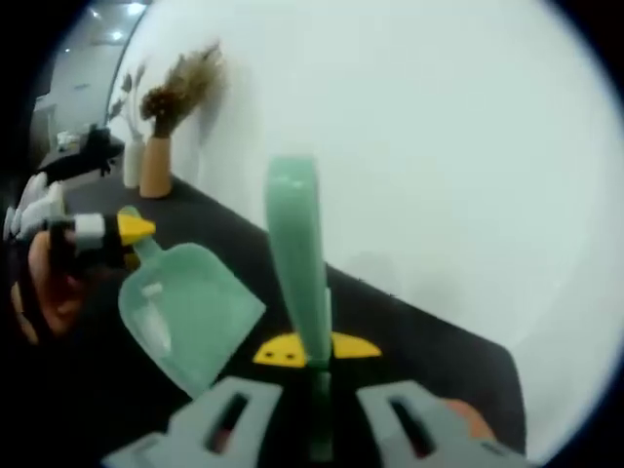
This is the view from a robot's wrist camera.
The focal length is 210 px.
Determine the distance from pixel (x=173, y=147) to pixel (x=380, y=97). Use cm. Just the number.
59.9
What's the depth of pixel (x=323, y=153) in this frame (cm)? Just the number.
31.4
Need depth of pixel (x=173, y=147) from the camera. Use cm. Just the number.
47.5
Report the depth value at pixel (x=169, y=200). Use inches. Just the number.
14.7
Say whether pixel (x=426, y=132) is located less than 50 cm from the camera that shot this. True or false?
true
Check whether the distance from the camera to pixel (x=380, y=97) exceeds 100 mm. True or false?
true
